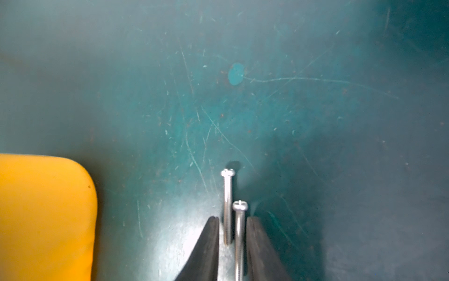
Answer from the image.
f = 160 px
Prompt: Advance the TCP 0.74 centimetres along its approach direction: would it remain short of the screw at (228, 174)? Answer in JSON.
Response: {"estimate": true}

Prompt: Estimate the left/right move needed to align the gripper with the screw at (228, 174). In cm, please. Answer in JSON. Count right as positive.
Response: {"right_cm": 0.1}

